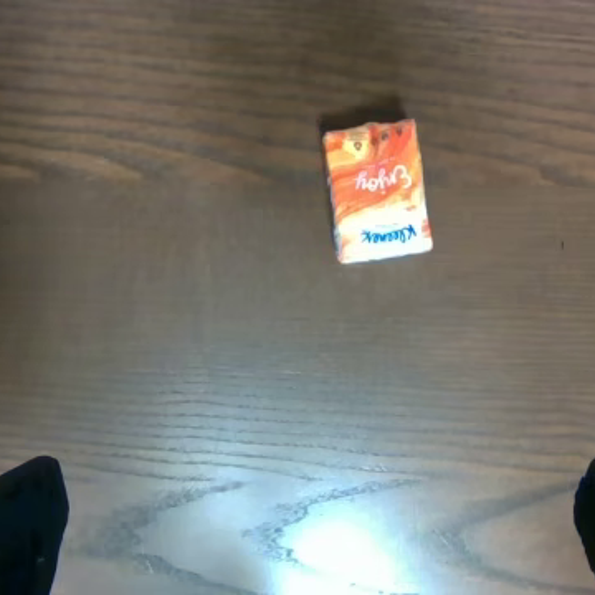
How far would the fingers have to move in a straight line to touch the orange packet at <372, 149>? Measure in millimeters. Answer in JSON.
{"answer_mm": 232}
